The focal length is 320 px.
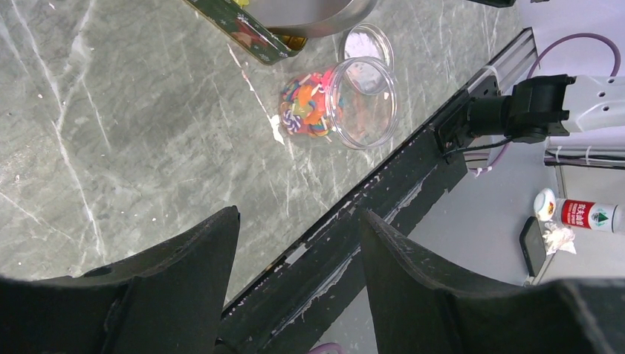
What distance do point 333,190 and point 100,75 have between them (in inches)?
10.39

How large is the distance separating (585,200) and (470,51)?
0.55 meters

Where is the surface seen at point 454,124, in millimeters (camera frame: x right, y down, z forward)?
(230, -85, 519)

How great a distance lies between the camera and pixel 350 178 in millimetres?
415

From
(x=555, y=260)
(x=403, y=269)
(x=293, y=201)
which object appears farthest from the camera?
(x=555, y=260)

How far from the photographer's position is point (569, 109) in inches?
16.05

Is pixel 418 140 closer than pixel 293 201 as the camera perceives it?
No

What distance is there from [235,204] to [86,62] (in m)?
0.17

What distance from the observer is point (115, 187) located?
268 millimetres

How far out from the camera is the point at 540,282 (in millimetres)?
804

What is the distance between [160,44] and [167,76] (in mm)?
27

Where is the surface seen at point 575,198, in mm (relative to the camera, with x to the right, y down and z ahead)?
(670, 54, 811)

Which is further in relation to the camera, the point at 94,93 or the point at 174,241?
the point at 94,93

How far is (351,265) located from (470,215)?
0.29 m

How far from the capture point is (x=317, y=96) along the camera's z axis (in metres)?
0.31

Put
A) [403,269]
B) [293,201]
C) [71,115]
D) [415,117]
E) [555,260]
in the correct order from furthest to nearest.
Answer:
[555,260]
[415,117]
[293,201]
[71,115]
[403,269]

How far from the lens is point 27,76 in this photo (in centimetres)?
23.1

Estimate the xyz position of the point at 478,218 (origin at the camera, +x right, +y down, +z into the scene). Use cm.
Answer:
(31.1, 7.7, 60.1)

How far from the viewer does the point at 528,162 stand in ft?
2.32

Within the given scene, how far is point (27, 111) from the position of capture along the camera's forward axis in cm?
23.3

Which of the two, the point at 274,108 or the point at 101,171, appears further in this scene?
the point at 274,108

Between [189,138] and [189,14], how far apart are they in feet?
0.37

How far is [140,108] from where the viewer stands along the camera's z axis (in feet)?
0.90
